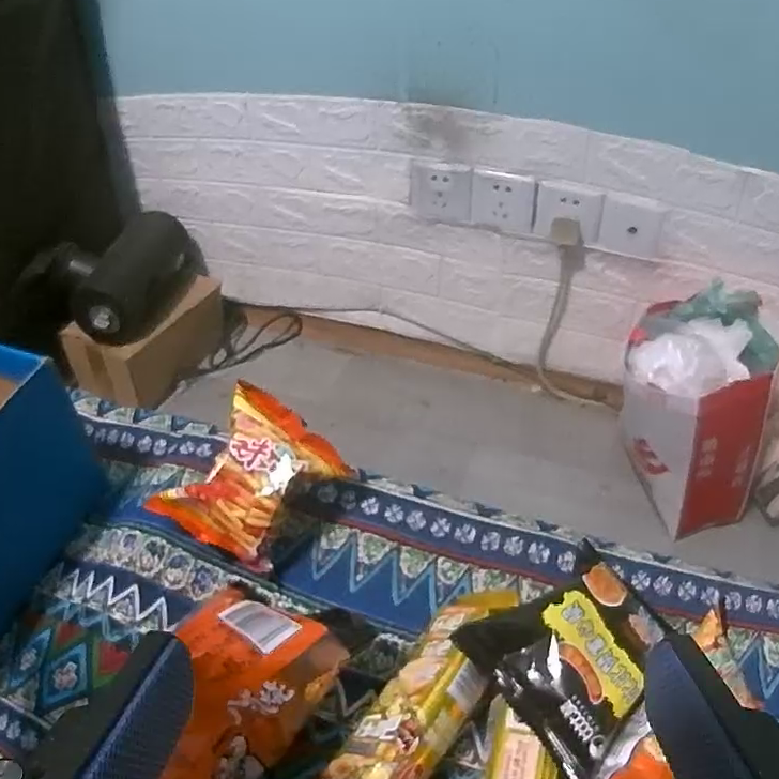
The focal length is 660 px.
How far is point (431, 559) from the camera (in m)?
0.370
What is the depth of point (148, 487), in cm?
39.0
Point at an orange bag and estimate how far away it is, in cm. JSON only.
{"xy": [268, 457], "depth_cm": 34.0}
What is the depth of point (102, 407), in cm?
44.9
